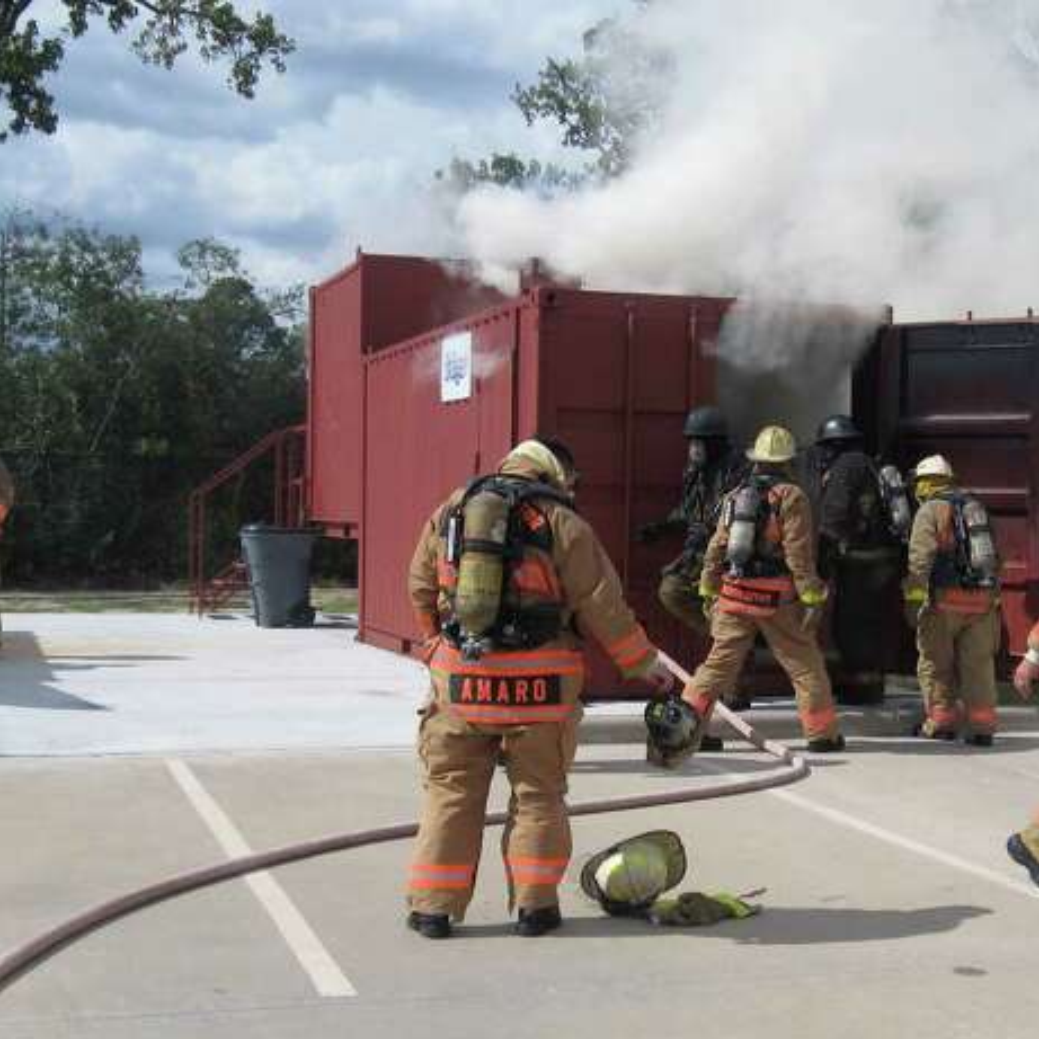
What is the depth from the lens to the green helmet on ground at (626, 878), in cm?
621.9
